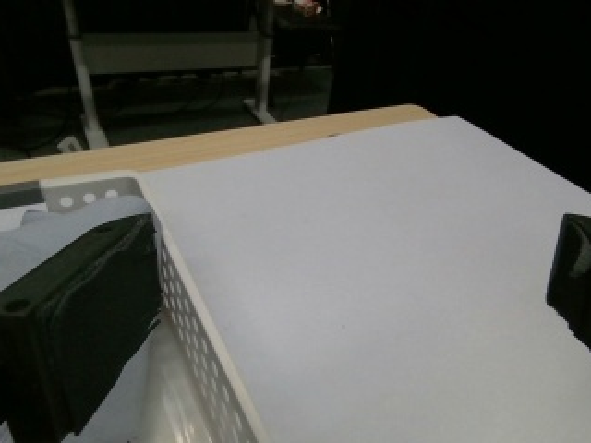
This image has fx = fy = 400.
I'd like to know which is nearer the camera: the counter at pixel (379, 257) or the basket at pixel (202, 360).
basket
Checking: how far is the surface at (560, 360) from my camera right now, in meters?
0.324
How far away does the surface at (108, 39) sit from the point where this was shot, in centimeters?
147.8
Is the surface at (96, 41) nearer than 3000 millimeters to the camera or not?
Yes
